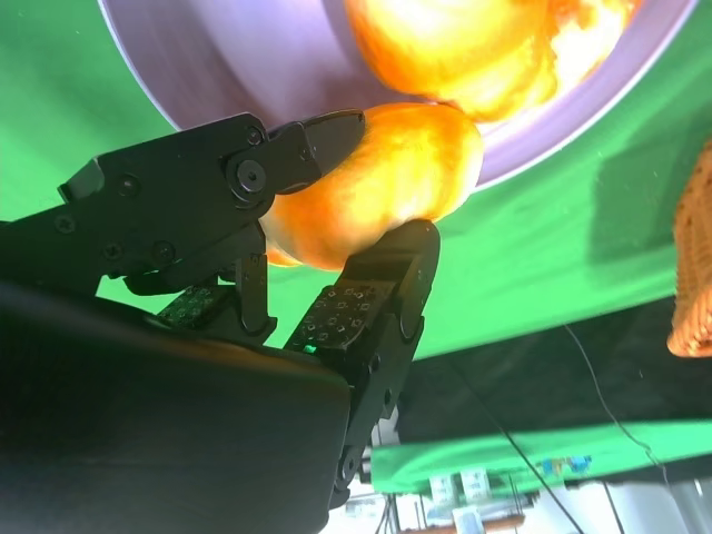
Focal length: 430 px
1. Need depth of the spot at pixel (189, 139) from the camera. (Unit: m) Number only.
0.102
2. Quick check: how far is the spot at pixel (312, 39) from the spot at pixel (82, 428), in m? Number only.
0.139
3. Of the two, the spot at pixel (686, 109) and the spot at pixel (671, 490), which one is farther back?
spot at pixel (671, 490)
